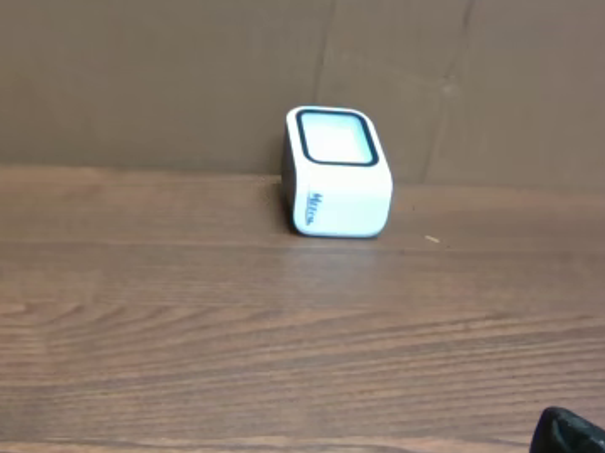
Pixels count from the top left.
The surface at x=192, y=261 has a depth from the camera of 18 inches.
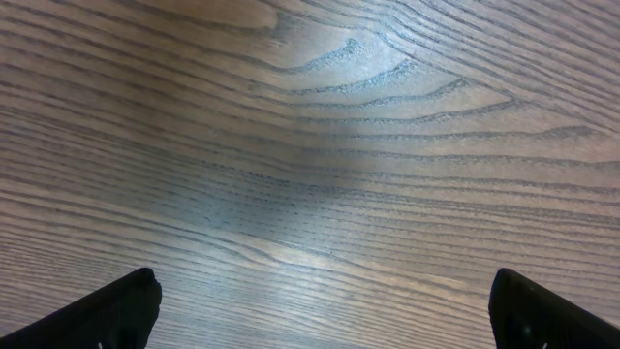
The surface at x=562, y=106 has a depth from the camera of 7 inches.
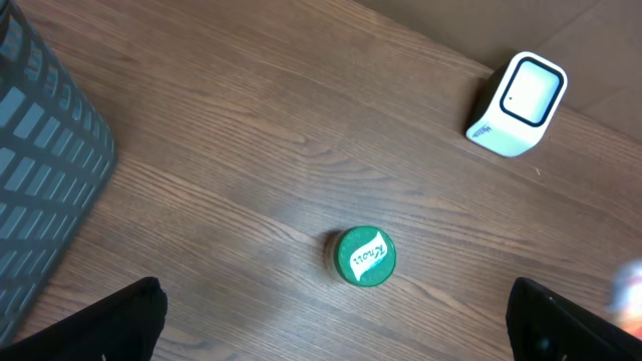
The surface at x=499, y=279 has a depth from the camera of 18 inches.
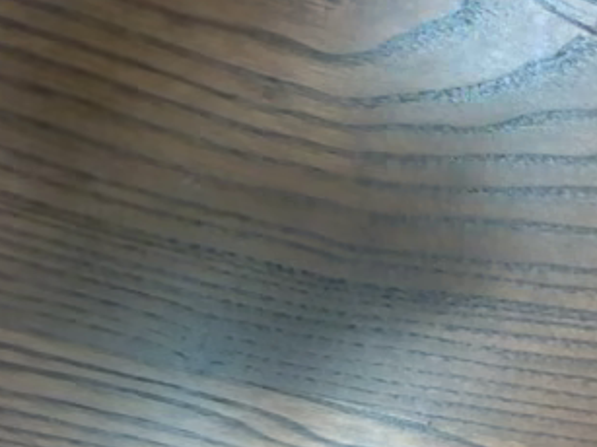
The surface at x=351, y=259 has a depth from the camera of 7 inches.
